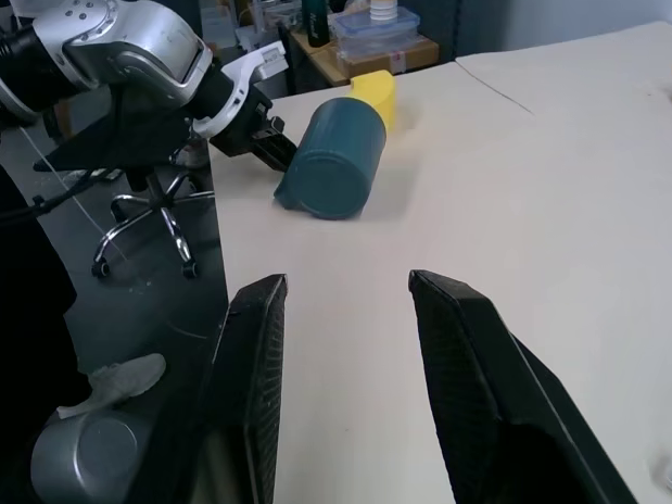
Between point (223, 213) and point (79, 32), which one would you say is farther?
point (223, 213)

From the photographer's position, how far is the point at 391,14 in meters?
1.019

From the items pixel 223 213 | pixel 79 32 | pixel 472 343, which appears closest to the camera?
pixel 472 343

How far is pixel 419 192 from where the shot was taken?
0.415 meters

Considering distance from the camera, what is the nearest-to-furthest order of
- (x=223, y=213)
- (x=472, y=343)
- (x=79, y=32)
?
1. (x=472, y=343)
2. (x=79, y=32)
3. (x=223, y=213)

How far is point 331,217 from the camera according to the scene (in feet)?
1.265

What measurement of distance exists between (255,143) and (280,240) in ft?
0.297

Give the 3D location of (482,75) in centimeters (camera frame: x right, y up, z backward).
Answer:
(20.4, 24.6, -59.5)

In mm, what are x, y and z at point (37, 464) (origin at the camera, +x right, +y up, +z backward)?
(-244, -174, -344)

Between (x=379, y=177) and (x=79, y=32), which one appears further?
(x=379, y=177)

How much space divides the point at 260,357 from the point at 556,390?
0.141ft

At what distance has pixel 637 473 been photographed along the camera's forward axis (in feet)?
0.694

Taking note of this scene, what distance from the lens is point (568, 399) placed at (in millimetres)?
61

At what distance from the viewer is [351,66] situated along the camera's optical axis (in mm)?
1024

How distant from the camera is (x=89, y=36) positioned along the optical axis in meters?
0.295

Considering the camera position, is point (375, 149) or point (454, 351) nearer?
point (454, 351)

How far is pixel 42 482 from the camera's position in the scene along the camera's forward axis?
0.337 metres

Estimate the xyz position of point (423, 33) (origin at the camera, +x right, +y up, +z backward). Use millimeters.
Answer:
(226, 564, -1096)

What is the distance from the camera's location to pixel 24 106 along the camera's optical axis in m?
0.318

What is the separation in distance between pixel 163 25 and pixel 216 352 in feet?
1.061

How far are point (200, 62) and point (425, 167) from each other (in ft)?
0.770

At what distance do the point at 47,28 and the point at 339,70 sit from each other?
2.827ft

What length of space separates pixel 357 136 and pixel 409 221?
88 millimetres
